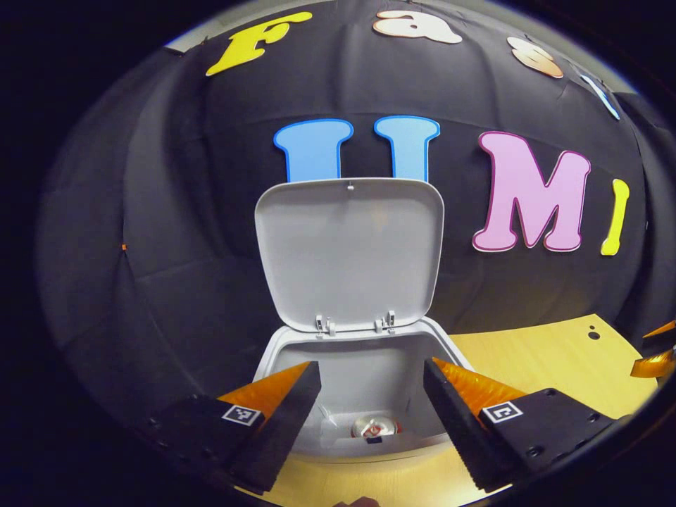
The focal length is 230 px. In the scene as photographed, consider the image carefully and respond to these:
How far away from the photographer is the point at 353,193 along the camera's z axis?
0.205 meters

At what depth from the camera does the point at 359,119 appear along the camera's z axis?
1.215ft

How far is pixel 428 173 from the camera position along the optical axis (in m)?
0.390

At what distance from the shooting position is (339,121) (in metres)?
0.376

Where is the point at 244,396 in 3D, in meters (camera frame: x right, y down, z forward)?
(-0.052, 0.081, 0.087)

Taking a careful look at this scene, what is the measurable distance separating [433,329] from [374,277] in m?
0.113

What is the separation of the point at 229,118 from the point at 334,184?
17.69 inches

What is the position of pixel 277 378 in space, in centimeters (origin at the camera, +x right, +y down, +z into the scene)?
(-4.0, 8.4, 11.3)

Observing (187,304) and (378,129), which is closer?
(378,129)

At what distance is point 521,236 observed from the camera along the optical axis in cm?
39.4

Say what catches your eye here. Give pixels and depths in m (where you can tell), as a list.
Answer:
- pop can (374, 427)
- white desktop bin (364, 373): 0.323 m

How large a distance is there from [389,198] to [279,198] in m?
0.106

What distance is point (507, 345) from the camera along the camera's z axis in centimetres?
47.4

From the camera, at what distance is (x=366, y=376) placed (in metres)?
0.326

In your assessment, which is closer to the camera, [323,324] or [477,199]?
[323,324]

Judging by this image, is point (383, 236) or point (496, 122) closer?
point (383, 236)

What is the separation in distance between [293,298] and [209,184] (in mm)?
432

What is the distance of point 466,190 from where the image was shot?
388 mm
